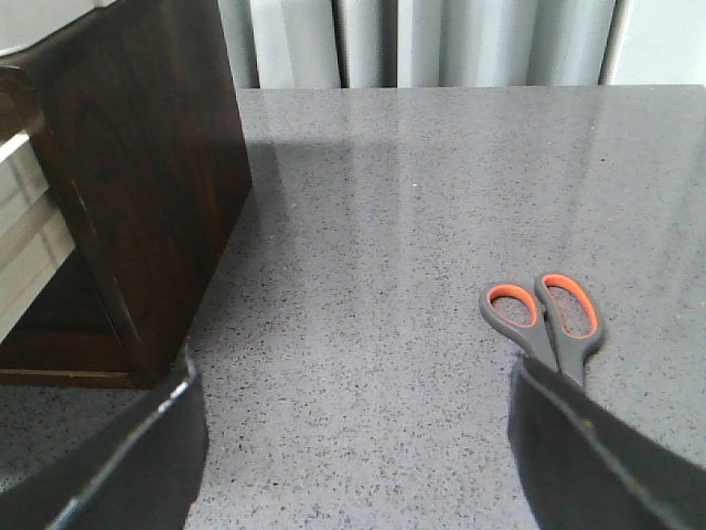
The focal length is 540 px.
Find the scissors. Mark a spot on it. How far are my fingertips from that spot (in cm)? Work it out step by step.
Where the fingertips would meet: pixel (360, 400), depth ≈ 11.7 cm
Scissors: pixel (553, 345), depth ≈ 34.8 cm
Ahead = object depth - fingertip depth = 34.8 - 11.7 = 23.1 cm
Right of the fingertips ≈ 12.5 cm
Down from the fingertips ≈ 2.7 cm
Straight-line distance = √(ahead² + right² + down²) = √(23.1² + 12.5² + 2.7²) = 26.4 cm
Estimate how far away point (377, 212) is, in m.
0.485
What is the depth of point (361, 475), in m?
0.290
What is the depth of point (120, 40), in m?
0.285
